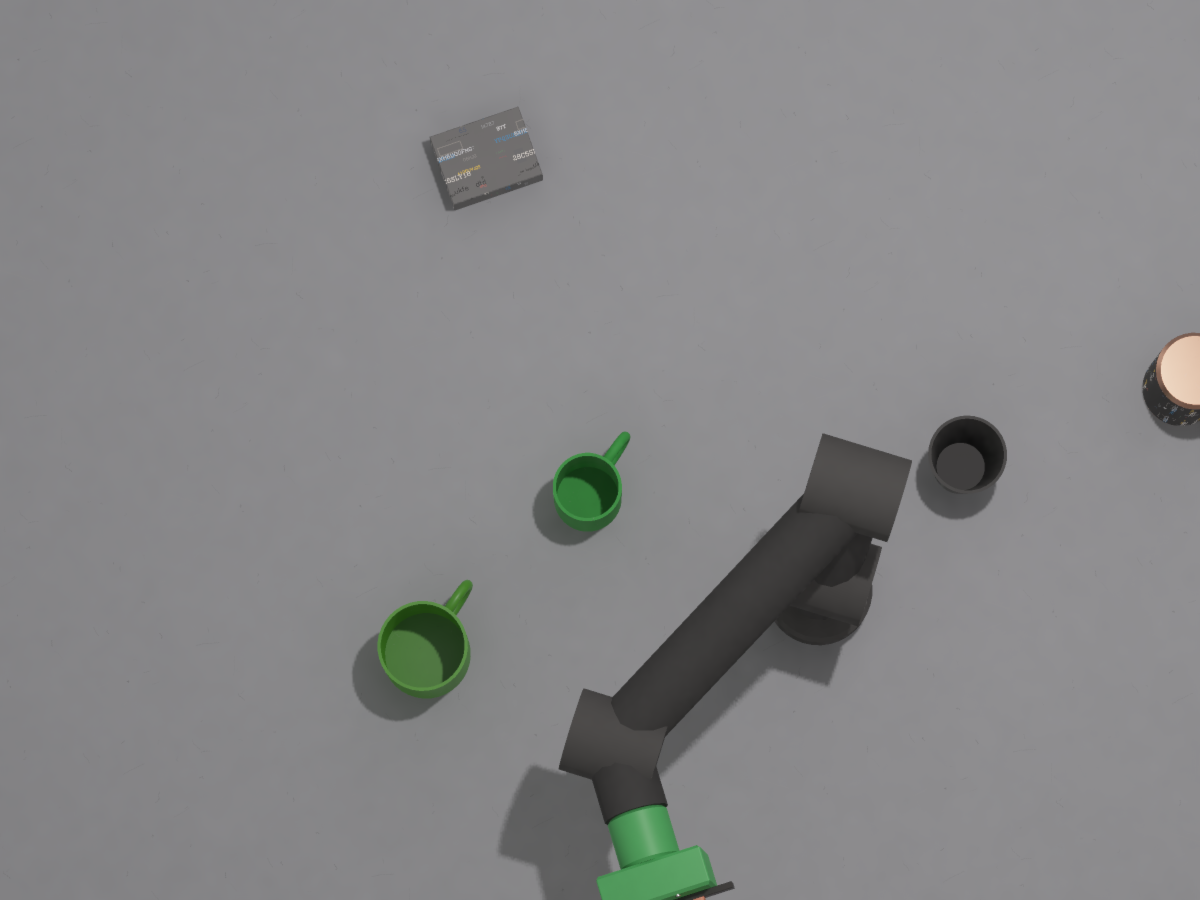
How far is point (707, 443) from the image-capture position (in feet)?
13.005

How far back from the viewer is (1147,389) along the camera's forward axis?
154.83 inches

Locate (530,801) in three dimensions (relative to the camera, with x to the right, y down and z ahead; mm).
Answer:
(-67, 338, 3912)

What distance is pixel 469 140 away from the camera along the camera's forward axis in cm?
398.1

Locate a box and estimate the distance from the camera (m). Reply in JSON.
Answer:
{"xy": [486, 158], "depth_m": 3.978}

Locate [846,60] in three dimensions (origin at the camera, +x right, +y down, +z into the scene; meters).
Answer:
(0.244, -0.385, 4.021)

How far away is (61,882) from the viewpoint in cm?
390.2

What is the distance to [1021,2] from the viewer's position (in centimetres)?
402.9

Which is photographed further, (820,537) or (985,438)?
(985,438)

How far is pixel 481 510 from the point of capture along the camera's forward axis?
3955 mm

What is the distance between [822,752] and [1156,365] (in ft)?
1.606

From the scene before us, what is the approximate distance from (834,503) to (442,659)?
49.7 cm

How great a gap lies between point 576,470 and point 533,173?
294 millimetres

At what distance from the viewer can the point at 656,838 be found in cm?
366.9

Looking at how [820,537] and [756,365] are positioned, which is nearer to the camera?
[820,537]

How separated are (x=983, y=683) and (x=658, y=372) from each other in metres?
0.437

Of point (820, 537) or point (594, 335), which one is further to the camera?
point (594, 335)

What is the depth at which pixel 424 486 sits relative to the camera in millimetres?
3959
